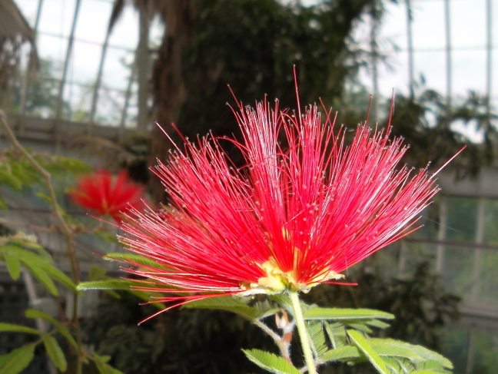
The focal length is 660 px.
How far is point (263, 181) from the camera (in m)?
0.12
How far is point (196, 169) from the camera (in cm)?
12.7
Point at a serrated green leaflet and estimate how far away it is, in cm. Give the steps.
Pixel: (232, 306)
Edges: (186, 304), (277, 311)
Size in the image = √((277 − 186)² + (311 − 304)²) = 91 px
Real size ≈ 1.9 cm
Distance = focal length × real size / size in the image = 660 × 1.9 / 91 = 13.8 cm
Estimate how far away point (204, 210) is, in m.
0.12
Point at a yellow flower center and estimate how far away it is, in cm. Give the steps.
Pixel: (283, 280)
Edges: (240, 284), (343, 276)
Size in the image = √((343 − 240)² + (284 − 276)²) = 103 px
Real size ≈ 1.9 cm
Distance = focal length × real size / size in the image = 660 × 1.9 / 103 = 12.2 cm
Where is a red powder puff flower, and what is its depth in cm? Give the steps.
Pixel: (274, 206)
Edges: (127, 246), (426, 170)
Size in the image = √((426 − 127)² + (246 − 170)²) = 309 px
Real size ≈ 5.8 cm
Distance = focal length × real size / size in the image = 660 × 5.8 / 309 = 12.4 cm
